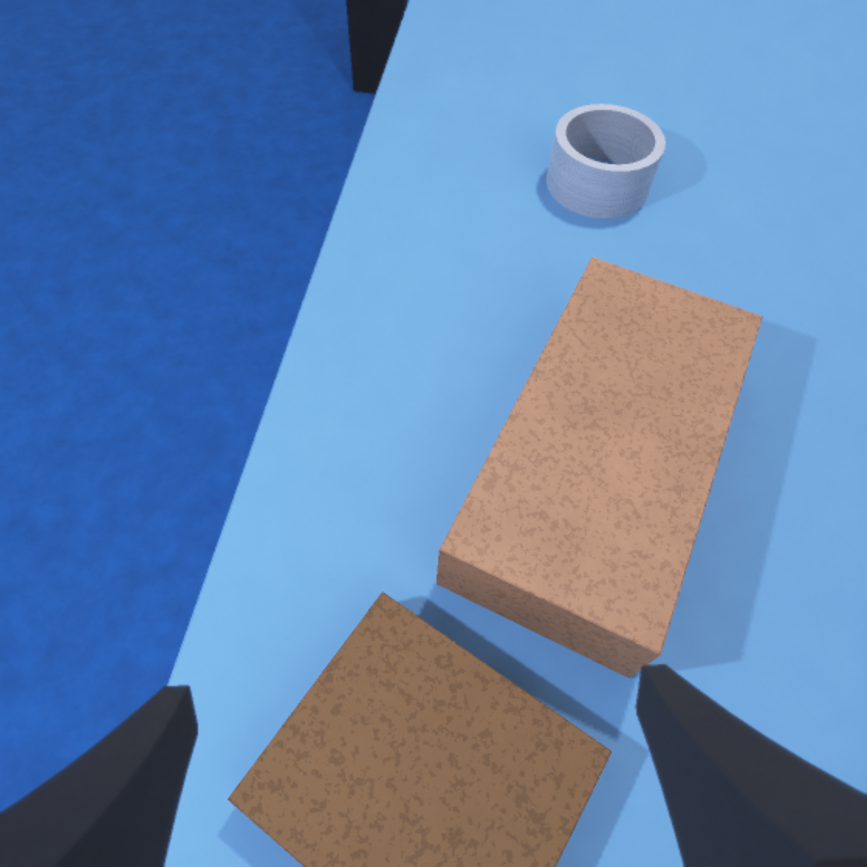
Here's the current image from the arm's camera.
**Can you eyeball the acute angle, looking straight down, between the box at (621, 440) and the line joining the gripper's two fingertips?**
Approx. 61 deg

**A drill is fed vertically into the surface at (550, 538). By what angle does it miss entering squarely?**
Approx. 0 deg

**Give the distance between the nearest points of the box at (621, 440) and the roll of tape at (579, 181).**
Approx. 11.3 cm

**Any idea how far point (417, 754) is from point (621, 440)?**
Approx. 20.5 cm

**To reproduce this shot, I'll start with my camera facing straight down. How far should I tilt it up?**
Approx. 32 deg

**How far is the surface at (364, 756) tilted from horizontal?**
Approx. 0 deg

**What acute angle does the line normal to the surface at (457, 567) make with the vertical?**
Approx. 89 deg

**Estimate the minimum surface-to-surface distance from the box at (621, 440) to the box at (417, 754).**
Approx. 2.8 cm

